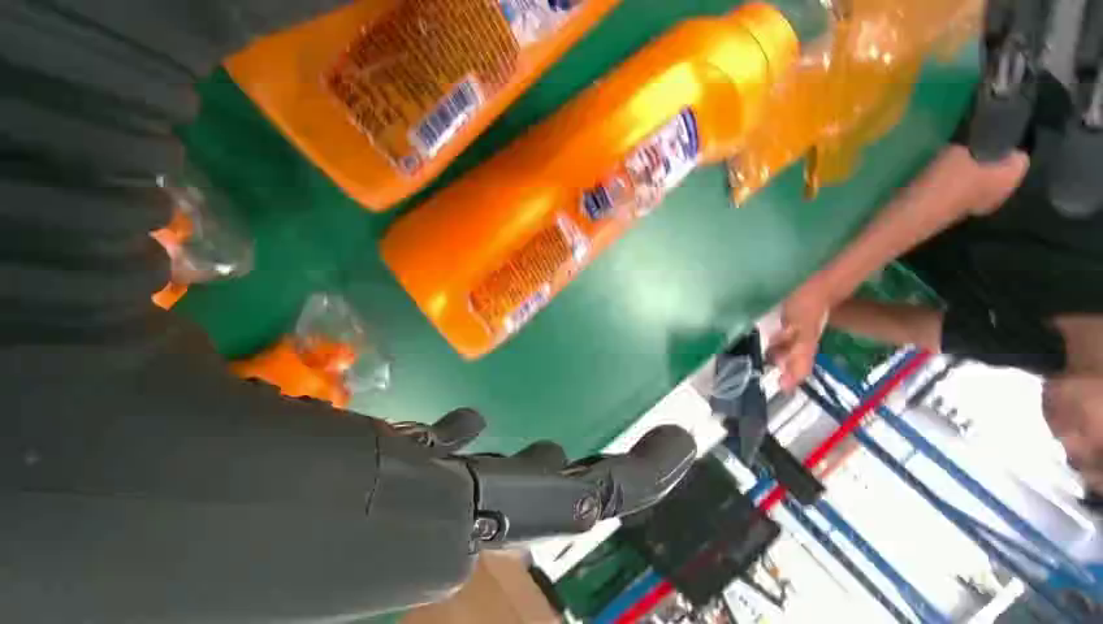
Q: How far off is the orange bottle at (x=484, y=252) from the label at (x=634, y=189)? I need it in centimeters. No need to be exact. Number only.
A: 9
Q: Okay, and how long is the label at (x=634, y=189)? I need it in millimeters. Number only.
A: 73
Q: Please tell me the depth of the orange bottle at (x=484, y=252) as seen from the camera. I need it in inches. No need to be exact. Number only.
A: 11
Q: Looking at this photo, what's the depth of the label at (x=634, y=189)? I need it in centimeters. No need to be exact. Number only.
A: 30
